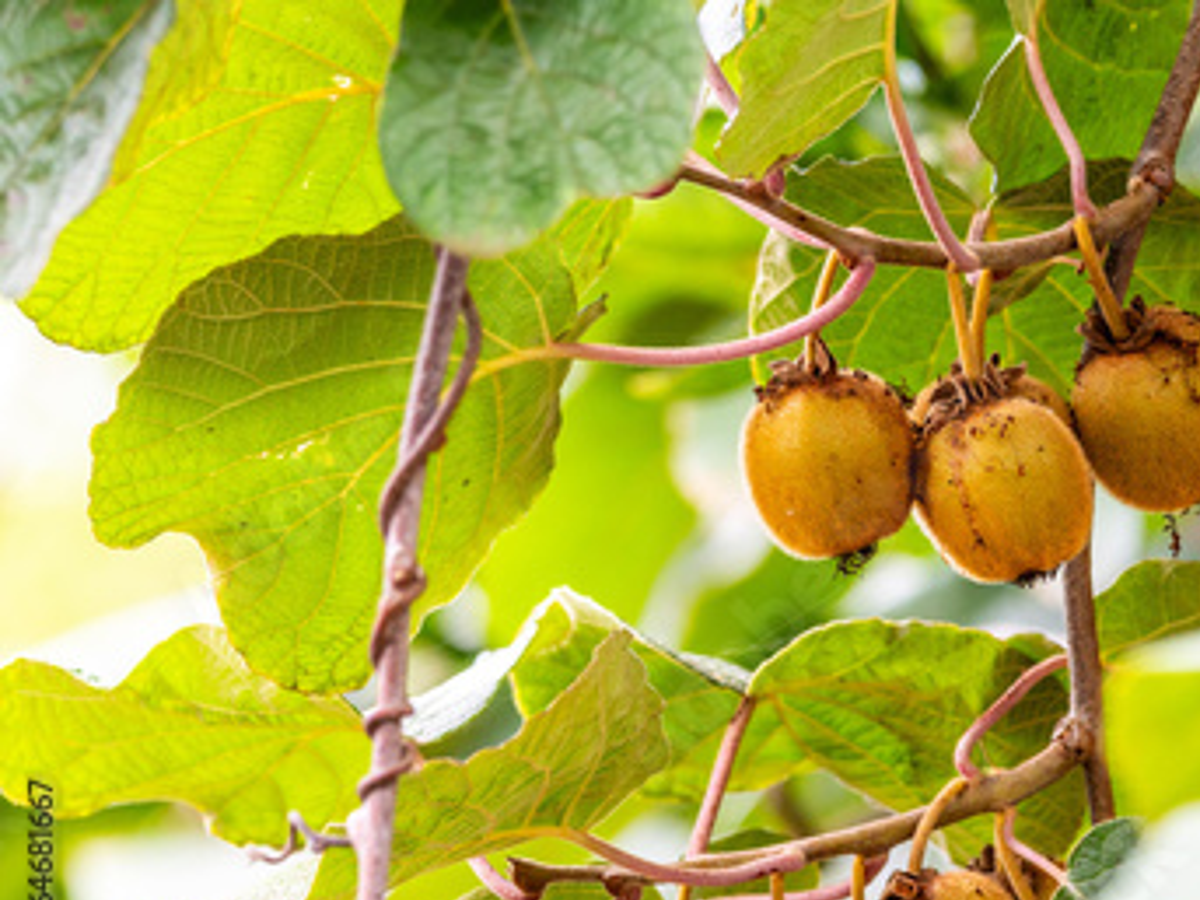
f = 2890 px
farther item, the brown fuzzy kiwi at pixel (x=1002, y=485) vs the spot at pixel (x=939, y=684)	spot at pixel (x=939, y=684)
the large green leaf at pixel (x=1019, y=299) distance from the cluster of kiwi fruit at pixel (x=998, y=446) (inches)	5.5
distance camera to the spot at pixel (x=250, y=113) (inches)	32.0
